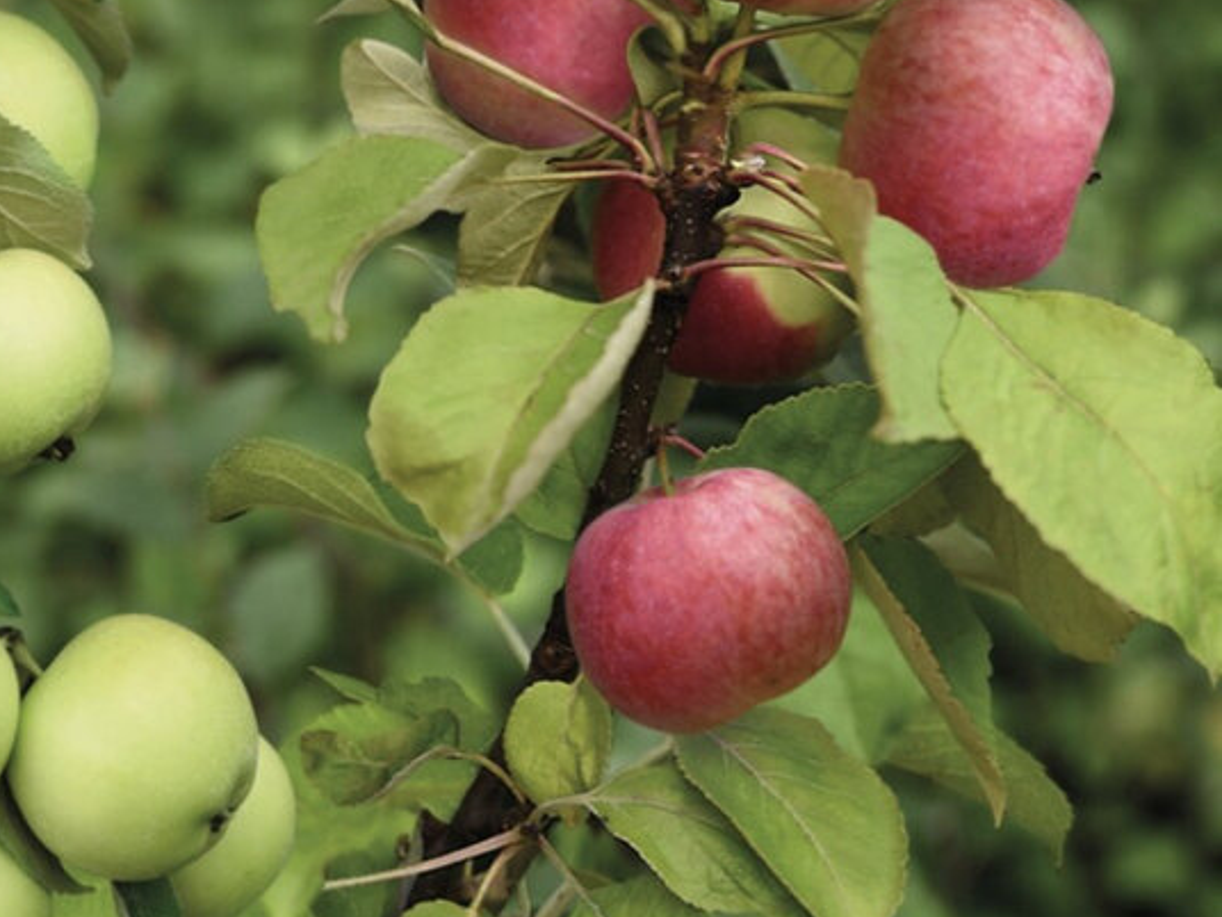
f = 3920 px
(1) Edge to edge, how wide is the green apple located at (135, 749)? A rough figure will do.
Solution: about 0.06 meters
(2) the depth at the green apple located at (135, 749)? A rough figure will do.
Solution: about 0.92 meters
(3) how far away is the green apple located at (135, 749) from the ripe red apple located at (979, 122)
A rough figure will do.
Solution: about 0.24 meters
